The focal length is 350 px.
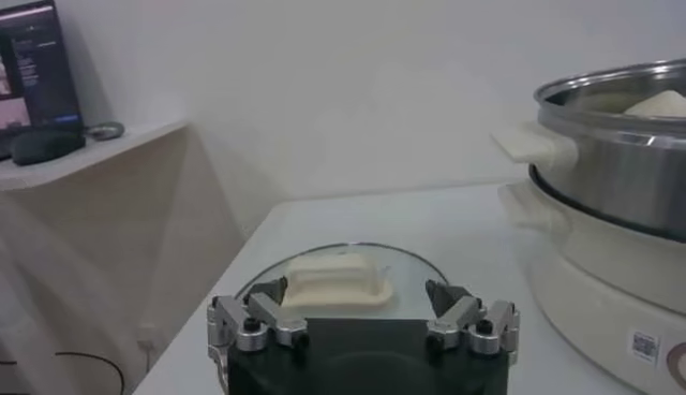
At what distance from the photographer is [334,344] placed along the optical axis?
0.484ft

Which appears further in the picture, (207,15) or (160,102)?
(160,102)

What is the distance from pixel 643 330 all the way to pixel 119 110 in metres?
0.951

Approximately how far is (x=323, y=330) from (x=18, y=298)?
53.18 inches

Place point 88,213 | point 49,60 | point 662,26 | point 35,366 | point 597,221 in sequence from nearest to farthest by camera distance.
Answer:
1. point 597,221
2. point 662,26
3. point 49,60
4. point 88,213
5. point 35,366

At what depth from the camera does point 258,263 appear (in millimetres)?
557

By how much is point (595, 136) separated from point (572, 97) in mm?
160

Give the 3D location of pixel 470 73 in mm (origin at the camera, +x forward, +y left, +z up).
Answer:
(638, -228, 227)

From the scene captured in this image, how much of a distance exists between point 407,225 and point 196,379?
1.217 feet

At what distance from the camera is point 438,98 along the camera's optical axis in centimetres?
66.1

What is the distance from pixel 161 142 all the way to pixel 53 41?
280 millimetres

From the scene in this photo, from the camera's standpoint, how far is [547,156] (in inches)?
10.00

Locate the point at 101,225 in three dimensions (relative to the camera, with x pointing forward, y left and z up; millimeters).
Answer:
(933, 650, -71)

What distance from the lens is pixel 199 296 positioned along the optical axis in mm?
962

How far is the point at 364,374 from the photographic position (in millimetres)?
127

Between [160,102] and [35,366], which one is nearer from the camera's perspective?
[160,102]

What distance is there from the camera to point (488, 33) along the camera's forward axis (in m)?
0.612

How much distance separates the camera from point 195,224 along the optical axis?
87.2cm

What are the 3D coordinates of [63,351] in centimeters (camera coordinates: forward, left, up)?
(116.0, 93.4, -50.5)

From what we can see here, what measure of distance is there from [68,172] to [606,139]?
0.629m

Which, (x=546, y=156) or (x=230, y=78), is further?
(x=230, y=78)

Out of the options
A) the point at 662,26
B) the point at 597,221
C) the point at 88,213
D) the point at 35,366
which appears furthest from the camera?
the point at 35,366

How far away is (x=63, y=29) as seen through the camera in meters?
0.749
